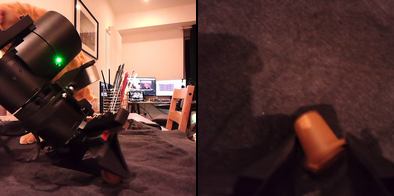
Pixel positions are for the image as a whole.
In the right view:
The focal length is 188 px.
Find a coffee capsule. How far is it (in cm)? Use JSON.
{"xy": [315, 139], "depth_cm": 11.5}
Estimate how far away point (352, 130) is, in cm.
14.2
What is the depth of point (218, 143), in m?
0.117
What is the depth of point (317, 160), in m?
0.110
